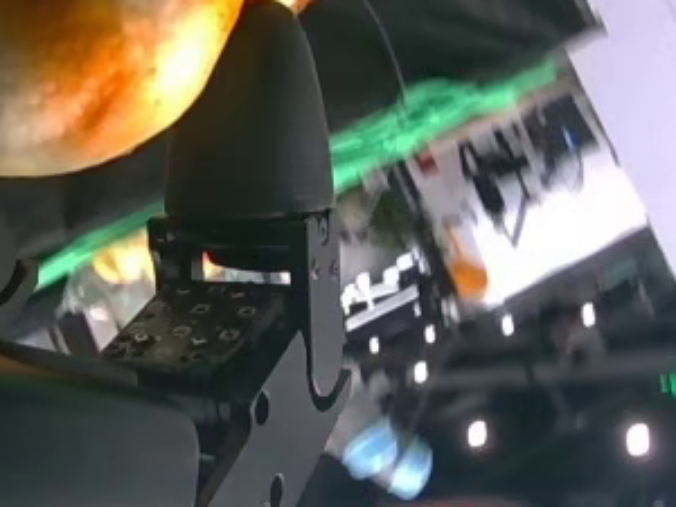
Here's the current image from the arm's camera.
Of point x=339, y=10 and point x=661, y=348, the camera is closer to point x=339, y=10.
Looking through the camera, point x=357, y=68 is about 1.0 m away.
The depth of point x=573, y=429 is 5.5 m.
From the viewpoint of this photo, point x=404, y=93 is 1.0 m away.
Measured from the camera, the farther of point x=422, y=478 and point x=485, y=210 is point x=485, y=210.
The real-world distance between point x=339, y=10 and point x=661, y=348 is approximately 5.1 m.
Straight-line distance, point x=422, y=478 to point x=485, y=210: 4.7 m.
